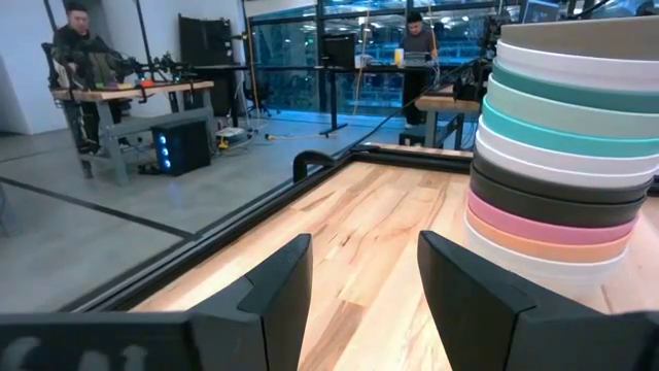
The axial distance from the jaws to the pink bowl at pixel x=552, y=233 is 15.4 cm.
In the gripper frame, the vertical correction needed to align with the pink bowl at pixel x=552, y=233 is 7.5 cm down.
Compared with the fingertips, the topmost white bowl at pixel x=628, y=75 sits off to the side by 18.4 cm right.
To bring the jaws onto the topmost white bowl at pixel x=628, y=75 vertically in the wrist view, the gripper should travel 5.1 cm up.
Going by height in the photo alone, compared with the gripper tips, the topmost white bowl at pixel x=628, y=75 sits higher.
